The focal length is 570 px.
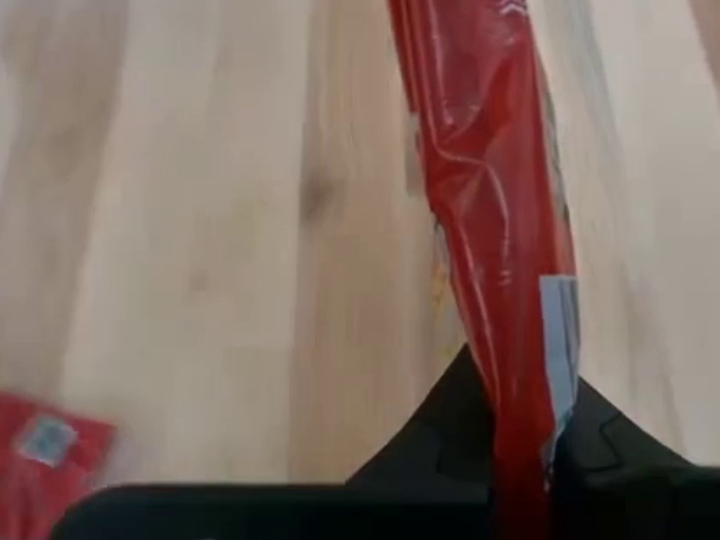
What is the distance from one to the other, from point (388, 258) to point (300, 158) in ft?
0.194

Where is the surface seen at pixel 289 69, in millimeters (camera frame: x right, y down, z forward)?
(-30, -89, 258)

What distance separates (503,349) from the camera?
7.4 centimetres

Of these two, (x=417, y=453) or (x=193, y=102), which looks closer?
(x=417, y=453)

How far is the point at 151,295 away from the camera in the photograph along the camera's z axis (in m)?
0.227

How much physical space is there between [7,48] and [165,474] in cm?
22.2

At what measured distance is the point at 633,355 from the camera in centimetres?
18.2

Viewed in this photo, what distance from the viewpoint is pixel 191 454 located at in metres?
0.200

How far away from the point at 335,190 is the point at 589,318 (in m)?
0.109

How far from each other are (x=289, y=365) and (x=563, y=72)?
0.162 meters

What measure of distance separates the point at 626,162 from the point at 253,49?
171mm

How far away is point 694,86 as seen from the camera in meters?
0.216

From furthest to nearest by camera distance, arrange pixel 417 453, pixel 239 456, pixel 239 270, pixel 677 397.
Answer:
pixel 239 270, pixel 239 456, pixel 677 397, pixel 417 453

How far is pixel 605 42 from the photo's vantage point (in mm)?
232

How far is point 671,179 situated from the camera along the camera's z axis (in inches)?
8.00

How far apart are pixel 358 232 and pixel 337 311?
0.032 meters

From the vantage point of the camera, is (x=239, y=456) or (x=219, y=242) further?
(x=219, y=242)

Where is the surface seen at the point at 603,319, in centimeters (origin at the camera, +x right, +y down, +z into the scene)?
(8.5, 1.7, 18.9)

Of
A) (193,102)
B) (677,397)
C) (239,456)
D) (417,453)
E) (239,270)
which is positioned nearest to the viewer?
(417,453)

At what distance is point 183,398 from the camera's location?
8.21 inches

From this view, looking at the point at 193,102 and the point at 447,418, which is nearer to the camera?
the point at 447,418

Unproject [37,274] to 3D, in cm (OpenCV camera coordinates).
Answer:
(-12.5, 0.2, 24.0)

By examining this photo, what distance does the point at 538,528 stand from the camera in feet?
0.219
